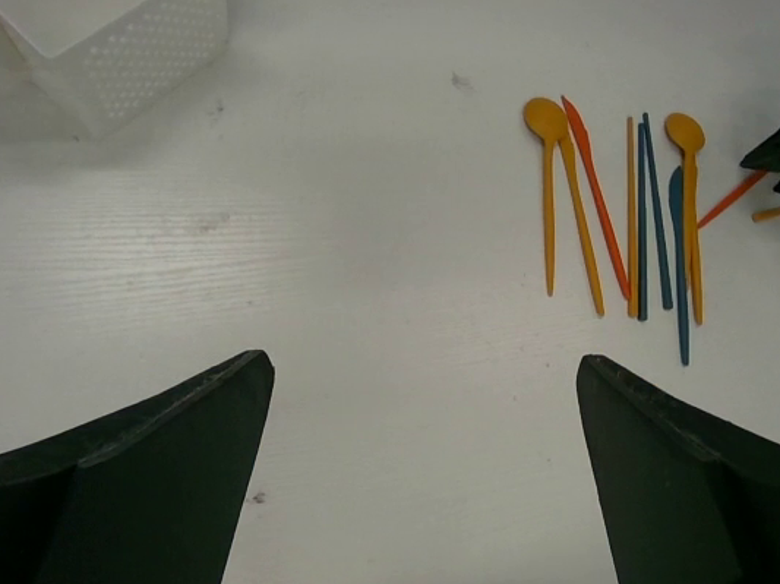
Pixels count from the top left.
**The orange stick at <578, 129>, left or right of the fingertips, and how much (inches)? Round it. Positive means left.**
-5

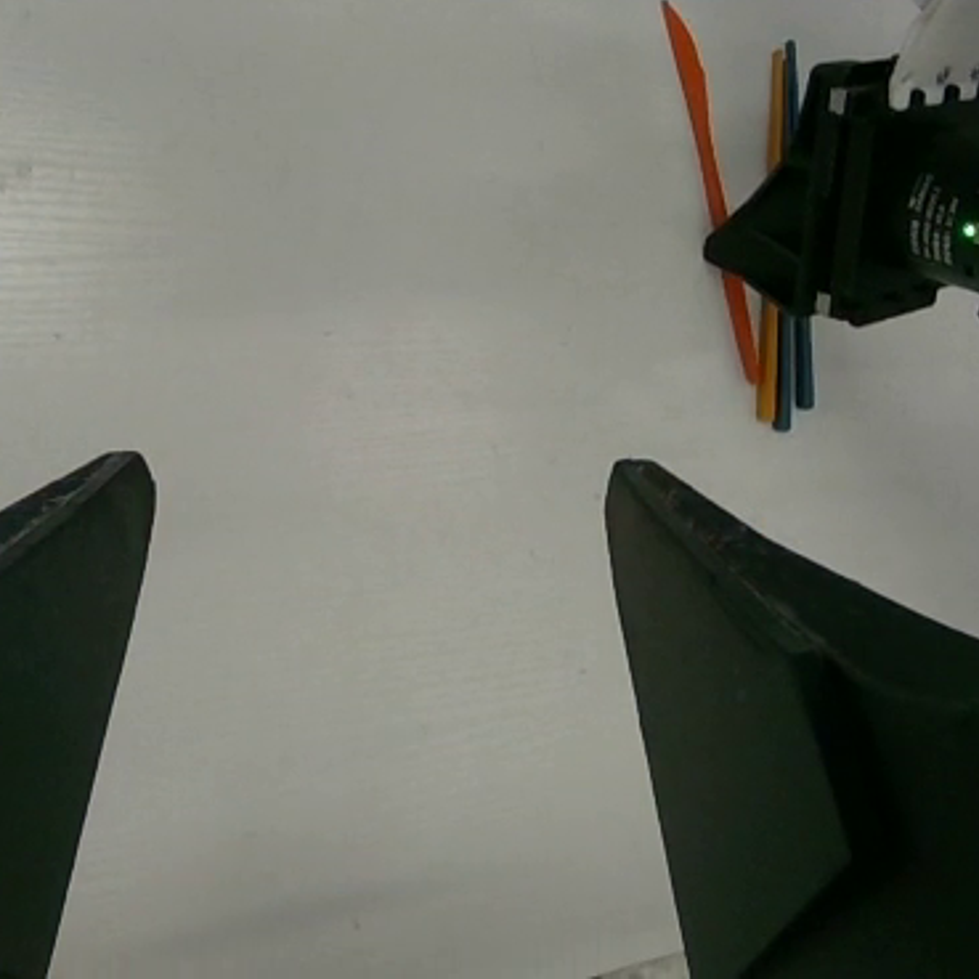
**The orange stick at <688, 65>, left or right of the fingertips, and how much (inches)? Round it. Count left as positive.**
-5

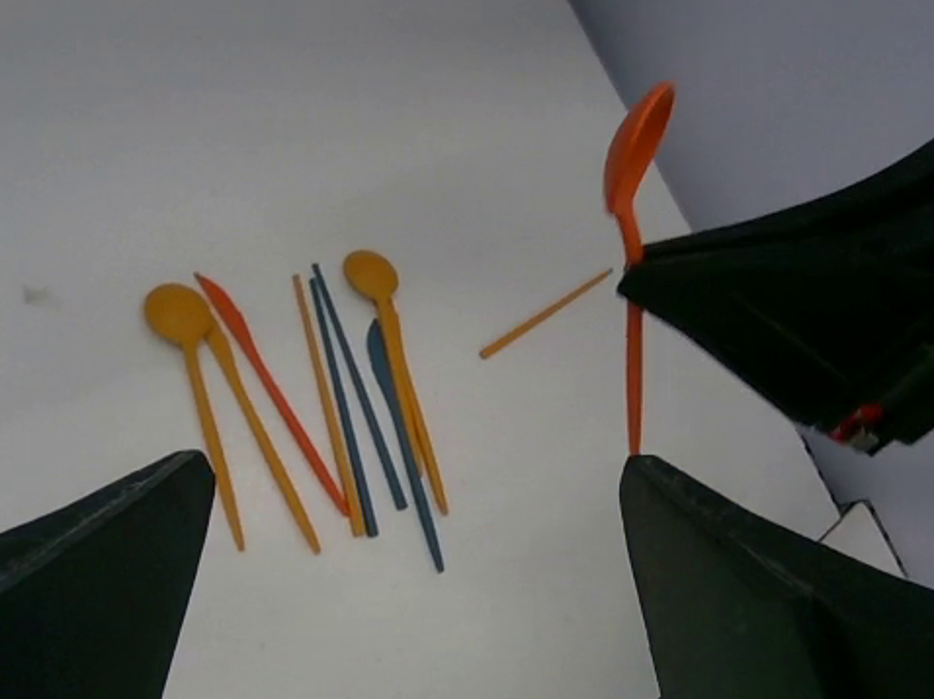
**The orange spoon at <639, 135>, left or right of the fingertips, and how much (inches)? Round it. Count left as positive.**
-3

